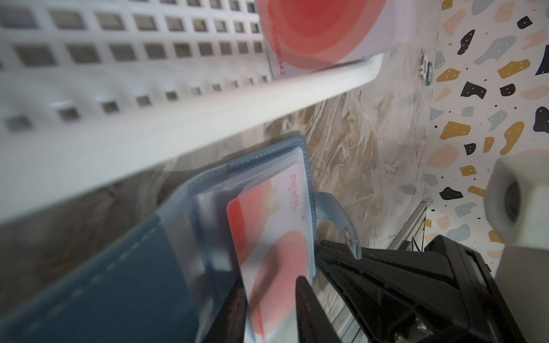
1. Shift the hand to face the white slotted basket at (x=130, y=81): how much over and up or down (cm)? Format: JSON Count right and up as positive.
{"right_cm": -4.5, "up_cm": 8.7}
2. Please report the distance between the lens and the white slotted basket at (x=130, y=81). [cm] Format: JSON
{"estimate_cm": 6.3}
